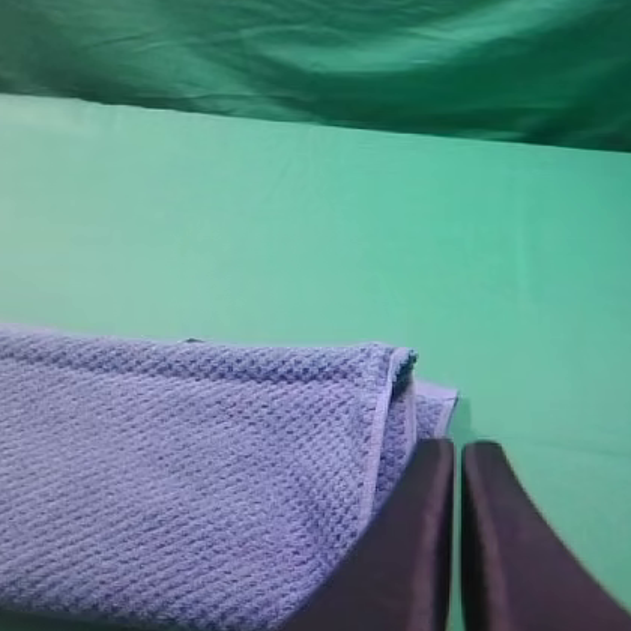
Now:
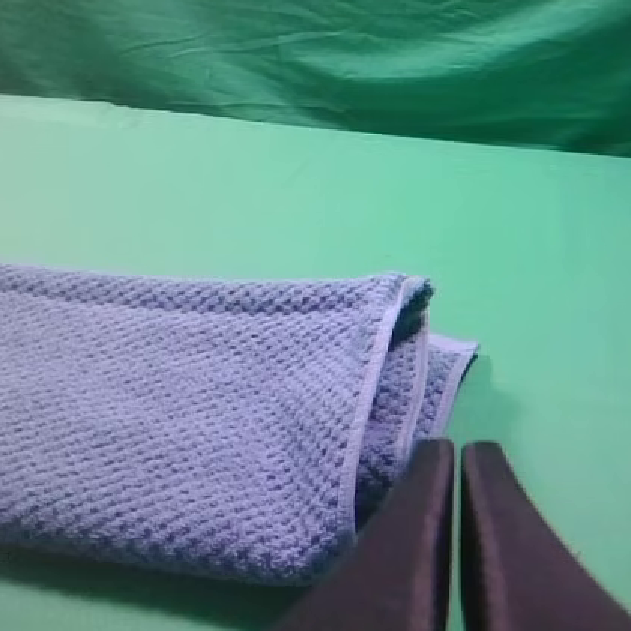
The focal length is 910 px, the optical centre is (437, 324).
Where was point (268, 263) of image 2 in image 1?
[262, 299]
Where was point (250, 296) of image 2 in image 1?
[255, 365]
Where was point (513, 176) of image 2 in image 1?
[480, 179]
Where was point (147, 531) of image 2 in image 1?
[203, 611]
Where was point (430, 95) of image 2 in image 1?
[396, 85]
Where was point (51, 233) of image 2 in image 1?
[56, 274]
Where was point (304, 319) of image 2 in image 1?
[306, 389]
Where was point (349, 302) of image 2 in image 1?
[344, 373]
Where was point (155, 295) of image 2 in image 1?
[170, 363]
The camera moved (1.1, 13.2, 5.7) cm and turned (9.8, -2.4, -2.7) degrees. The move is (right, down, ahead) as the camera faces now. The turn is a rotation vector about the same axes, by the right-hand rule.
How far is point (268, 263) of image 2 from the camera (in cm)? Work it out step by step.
Match in image 1: (262, 299)
Lens distortion: small
Corrected for the turn = (262, 299) rotated by (-9.8, 2.4, 2.7) degrees = (298, 448)
Shift in y = 448 − 263 = 185 px
Pixels from centre = 448 − 324 = 124 px
Depth = (focal length × move down − pixels from centre × move ahead) ÷ shift = (910 × 13.2 − 124 × 5.7) ÷ 185 = (12012 − 706.8) ÷ 185 = 11305.2 ÷ 185 = 61.1 cm
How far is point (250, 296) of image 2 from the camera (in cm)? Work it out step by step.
Match in image 1: (255, 365)
Lens distortion: small
Corrected for the turn = (255, 365) rotated by (-9.8, 2.4, 2.7) degrees = (285, 515)
Shift in y = 515 − 296 = 219 px
Pixels from centre = 515 − 324 = 191 px
Depth = (focal length × move down − pixels from centre × move ahead) ÷ shift = (910 × 13.2 − 191 × 5.7) ÷ 219 = (12012 − 1088.7) ÷ 219 = 10923.3 ÷ 219 = 49.9 cm
